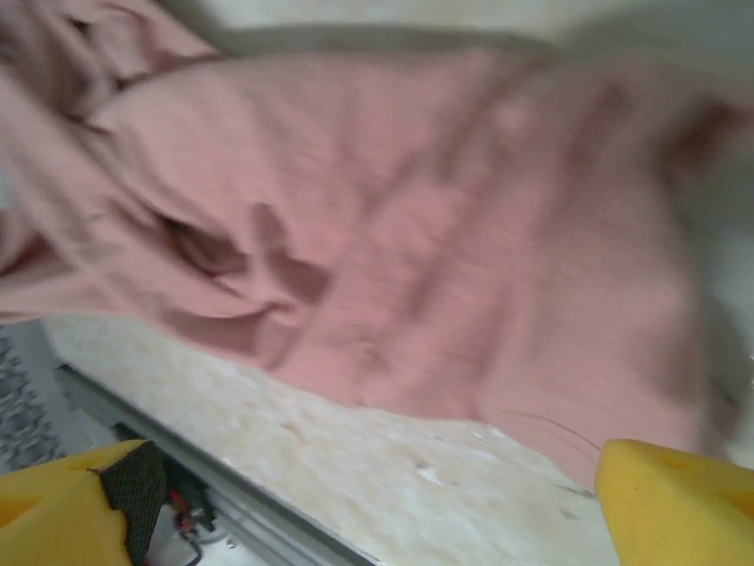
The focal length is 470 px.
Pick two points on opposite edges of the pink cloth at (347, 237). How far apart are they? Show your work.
Physical size ≈ 12.6 cm
Endpoints: (328, 397), (370, 54)
Apparent size = sqrt((370 - 328)^2 + (397 - 54)^2) = 346 px
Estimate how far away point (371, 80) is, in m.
0.152
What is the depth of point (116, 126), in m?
0.243
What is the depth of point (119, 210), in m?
0.265
